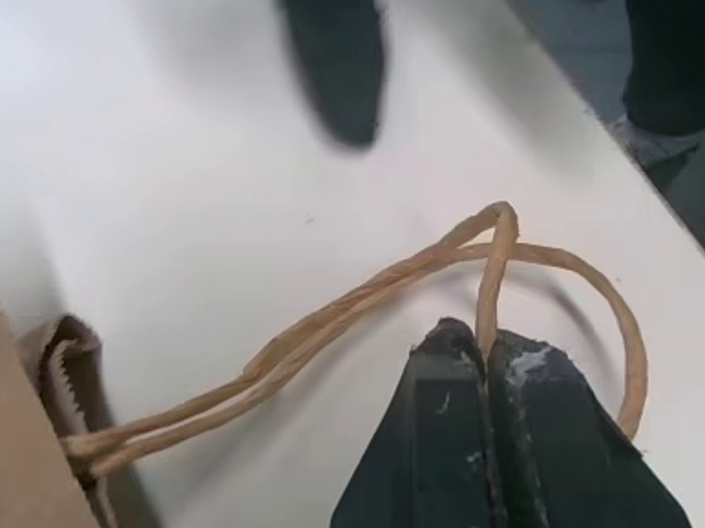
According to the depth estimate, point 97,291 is 0.196 metres from the camera.
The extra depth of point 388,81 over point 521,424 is 0.133 metres.
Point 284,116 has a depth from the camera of 0.209 metres.
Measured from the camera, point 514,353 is 0.080 metres away.
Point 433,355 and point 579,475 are 0.024 metres apart.
